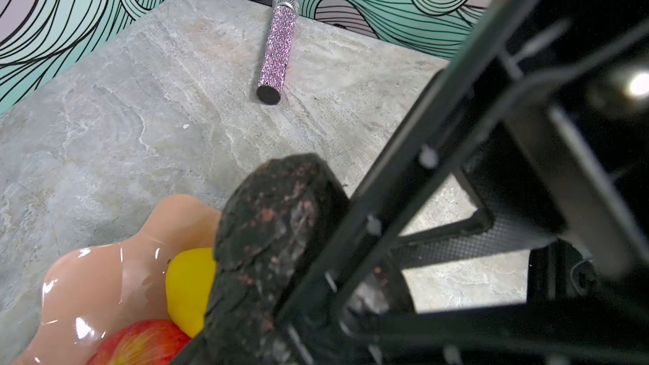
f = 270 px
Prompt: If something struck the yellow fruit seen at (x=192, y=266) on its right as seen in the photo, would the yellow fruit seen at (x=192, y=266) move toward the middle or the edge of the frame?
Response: the edge

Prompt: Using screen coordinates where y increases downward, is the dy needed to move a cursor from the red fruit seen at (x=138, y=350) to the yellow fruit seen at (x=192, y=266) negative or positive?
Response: negative

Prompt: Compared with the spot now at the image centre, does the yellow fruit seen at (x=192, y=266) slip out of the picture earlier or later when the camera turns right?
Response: earlier

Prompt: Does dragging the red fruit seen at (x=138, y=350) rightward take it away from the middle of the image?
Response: no

